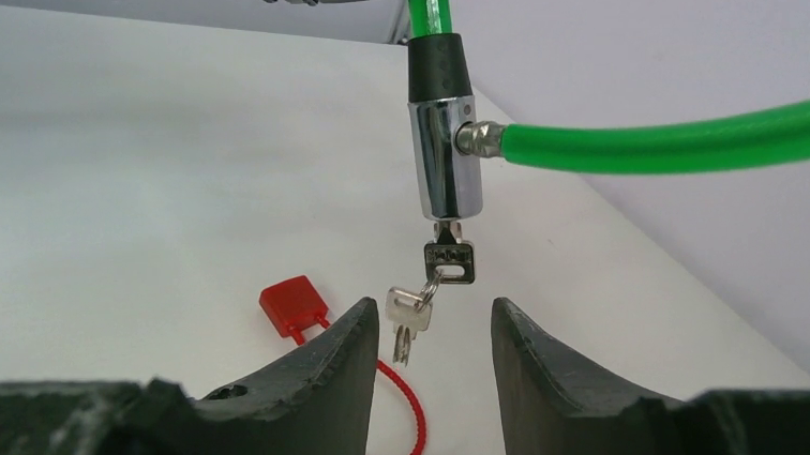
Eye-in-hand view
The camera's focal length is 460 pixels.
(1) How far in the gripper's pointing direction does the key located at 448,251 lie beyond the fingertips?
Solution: The key located at 448,251: 0.8 inches.
